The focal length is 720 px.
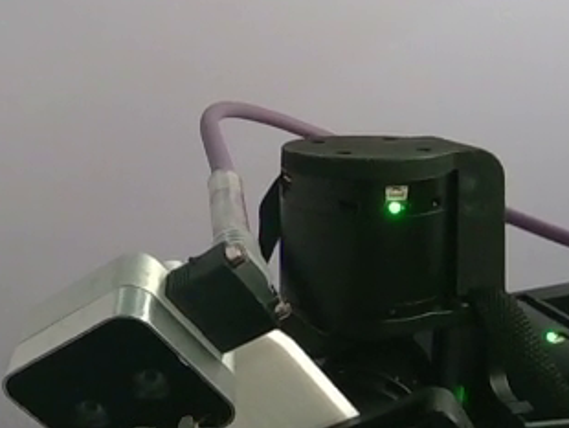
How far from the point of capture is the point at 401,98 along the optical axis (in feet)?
2.08

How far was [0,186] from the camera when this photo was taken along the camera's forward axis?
0.61 metres

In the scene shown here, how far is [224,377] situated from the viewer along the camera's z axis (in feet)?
0.55

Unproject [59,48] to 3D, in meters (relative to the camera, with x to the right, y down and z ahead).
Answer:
(-0.190, -0.141, 0.592)

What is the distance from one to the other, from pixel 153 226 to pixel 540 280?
1.156 feet

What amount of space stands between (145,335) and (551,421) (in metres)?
0.15

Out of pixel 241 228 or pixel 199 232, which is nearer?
pixel 241 228

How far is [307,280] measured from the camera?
0.24m

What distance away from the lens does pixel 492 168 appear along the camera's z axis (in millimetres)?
241

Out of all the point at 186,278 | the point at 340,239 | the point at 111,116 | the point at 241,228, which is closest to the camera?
the point at 186,278

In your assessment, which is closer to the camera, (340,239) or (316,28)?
(340,239)

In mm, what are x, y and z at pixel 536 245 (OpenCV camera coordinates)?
(222, 28, 683)

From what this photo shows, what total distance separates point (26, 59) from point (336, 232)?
0.45m

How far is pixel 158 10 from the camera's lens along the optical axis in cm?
59.5

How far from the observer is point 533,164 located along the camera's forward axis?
25.99 inches

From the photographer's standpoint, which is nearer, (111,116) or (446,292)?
(446,292)

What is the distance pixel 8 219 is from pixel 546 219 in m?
0.48

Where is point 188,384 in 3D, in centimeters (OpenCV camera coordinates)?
(-2.2, 3.8, 16.0)

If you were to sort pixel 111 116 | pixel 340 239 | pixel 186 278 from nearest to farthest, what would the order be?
1. pixel 186 278
2. pixel 340 239
3. pixel 111 116

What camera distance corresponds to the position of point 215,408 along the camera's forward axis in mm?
164

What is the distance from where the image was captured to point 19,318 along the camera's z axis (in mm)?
641

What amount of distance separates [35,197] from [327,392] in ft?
1.60

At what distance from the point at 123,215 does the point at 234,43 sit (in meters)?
0.18
